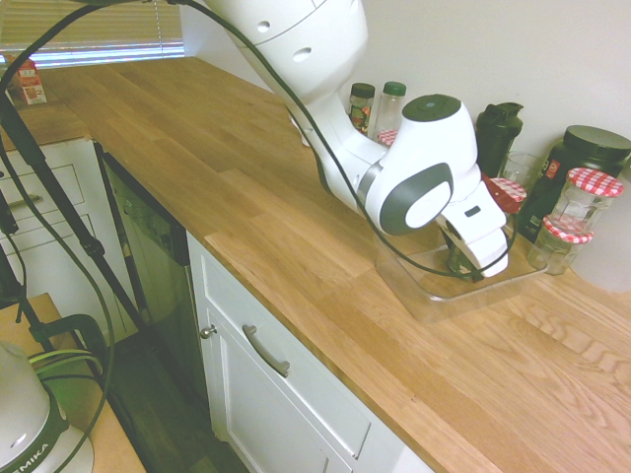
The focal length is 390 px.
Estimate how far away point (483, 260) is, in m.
0.529
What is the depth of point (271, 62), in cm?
31.1
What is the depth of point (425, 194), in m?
0.450
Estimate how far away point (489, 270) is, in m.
0.544
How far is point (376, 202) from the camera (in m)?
0.460
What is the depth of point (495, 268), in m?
0.544
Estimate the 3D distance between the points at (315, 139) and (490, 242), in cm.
27.0
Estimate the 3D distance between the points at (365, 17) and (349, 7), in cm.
2.8
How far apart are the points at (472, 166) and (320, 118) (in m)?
0.200
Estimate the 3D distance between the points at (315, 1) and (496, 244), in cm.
38.7
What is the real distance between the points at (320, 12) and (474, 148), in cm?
27.7
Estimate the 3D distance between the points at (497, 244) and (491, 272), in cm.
4.8
